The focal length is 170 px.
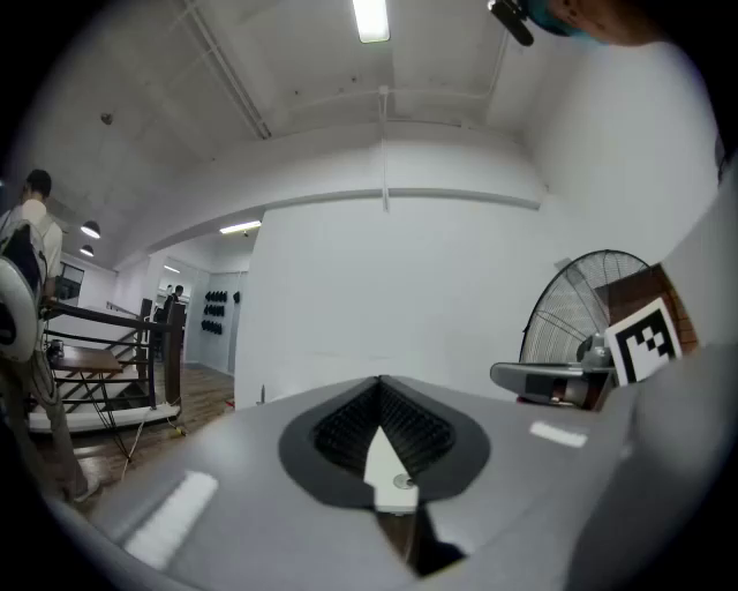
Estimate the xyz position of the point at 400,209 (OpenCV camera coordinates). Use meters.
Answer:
(0.205, -0.575, 1.094)

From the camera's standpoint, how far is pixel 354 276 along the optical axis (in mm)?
1015

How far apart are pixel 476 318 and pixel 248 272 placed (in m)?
1.553

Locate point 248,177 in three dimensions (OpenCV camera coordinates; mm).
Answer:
(-1300, -1256, 1421)

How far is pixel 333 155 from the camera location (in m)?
1.290

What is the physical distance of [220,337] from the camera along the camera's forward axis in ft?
10.477

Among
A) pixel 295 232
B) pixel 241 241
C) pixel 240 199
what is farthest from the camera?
pixel 241 241

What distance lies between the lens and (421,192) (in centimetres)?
109.1

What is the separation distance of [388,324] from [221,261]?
4599 millimetres

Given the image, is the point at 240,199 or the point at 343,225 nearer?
the point at 343,225

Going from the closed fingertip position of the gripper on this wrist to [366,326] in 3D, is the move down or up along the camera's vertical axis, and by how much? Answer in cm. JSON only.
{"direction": "down", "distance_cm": 11.8}

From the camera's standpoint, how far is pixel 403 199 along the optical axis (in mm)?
1115

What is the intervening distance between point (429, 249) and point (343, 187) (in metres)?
0.773

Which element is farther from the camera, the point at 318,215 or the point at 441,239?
the point at 318,215

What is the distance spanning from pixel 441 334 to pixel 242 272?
4.239 metres

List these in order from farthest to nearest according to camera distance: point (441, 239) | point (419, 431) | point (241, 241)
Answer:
point (241, 241) → point (441, 239) → point (419, 431)

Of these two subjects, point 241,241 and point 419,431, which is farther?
point 241,241

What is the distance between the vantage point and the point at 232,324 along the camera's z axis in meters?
3.216

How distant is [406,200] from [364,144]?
30.43 inches

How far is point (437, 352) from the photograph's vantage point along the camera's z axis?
2.791 ft

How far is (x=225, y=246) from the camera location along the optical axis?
3486 millimetres

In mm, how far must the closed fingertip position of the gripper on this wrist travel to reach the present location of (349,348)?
850

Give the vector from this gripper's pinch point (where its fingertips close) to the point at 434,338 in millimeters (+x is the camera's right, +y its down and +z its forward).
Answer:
(329, 180, 761)

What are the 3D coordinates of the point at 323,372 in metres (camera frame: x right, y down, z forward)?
(-0.260, 0.432, 0.902)

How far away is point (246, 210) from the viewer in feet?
4.222

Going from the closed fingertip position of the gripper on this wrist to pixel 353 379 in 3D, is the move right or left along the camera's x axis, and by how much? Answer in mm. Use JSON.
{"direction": "left", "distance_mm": 98}

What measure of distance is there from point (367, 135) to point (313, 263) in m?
1.388
